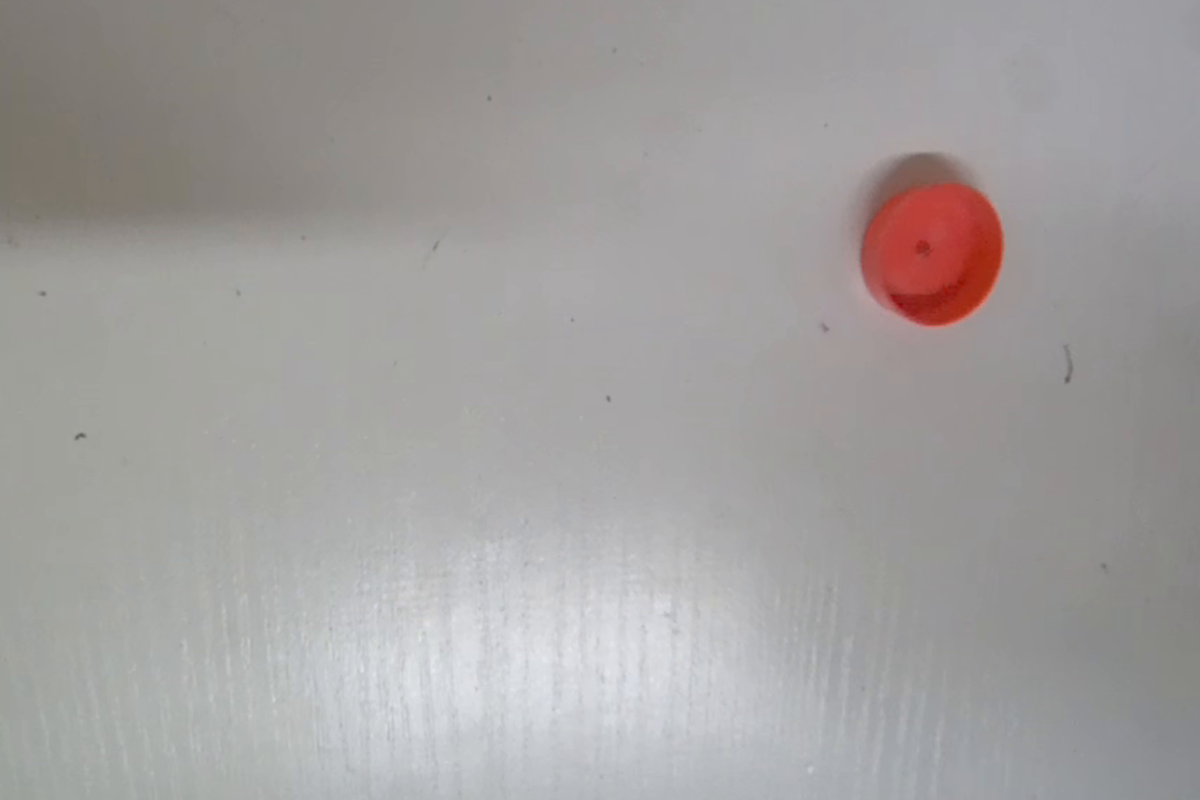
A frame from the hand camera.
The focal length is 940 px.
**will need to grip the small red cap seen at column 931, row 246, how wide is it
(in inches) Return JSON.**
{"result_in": 1.1}

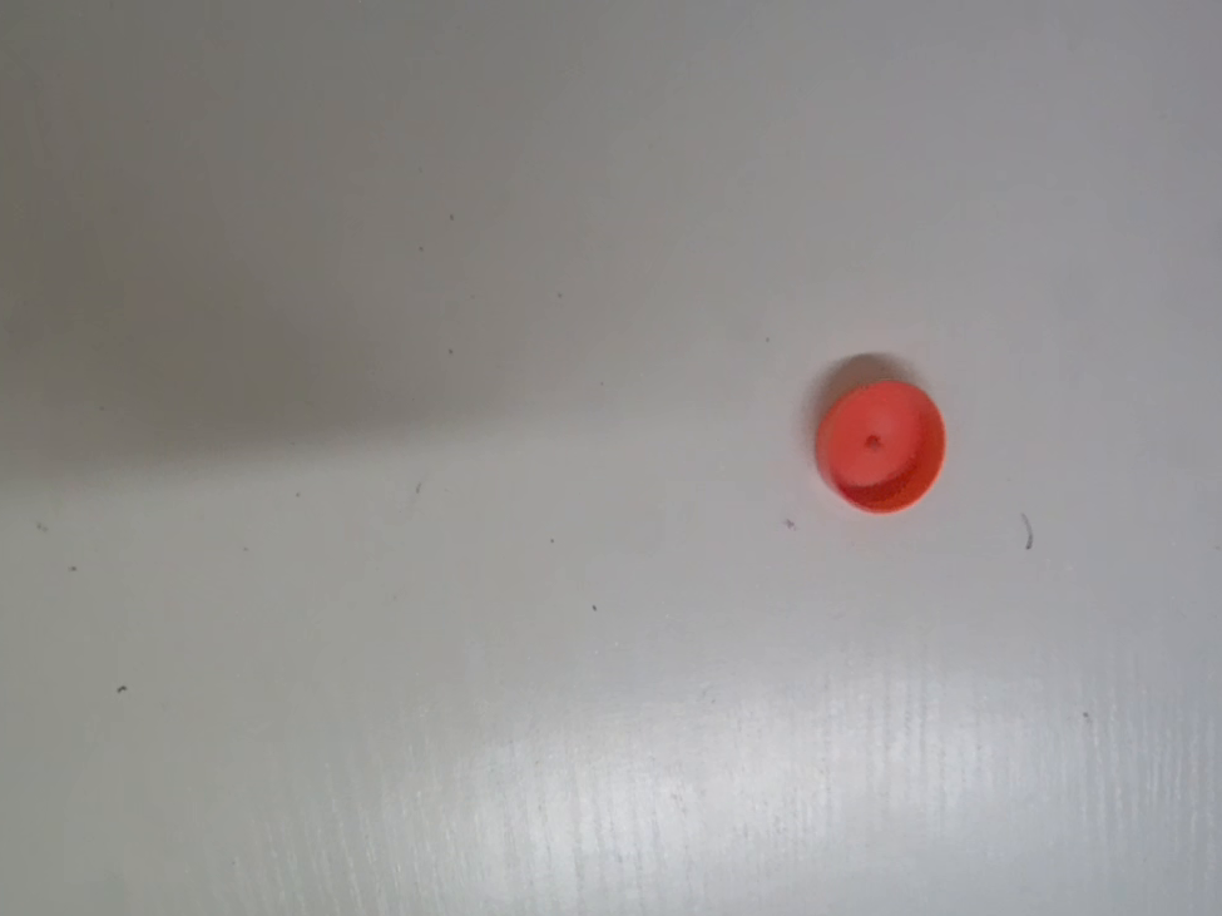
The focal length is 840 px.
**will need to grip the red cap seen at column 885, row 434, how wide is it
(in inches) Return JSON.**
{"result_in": 1.0}

